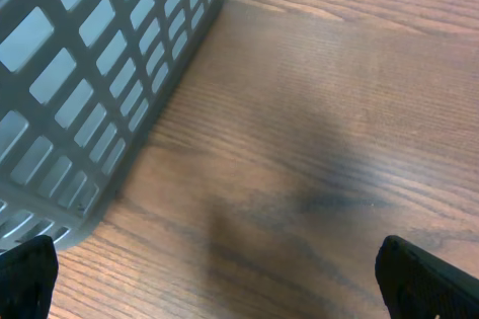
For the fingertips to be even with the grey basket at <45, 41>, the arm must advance 6.8cm.
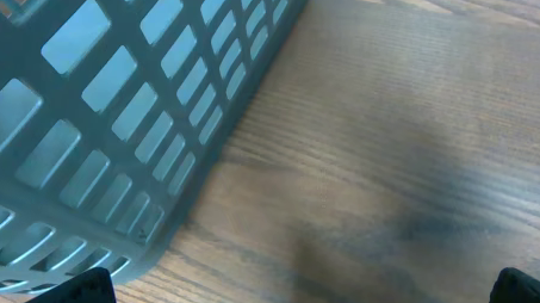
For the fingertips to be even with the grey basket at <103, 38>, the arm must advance 6.8cm.
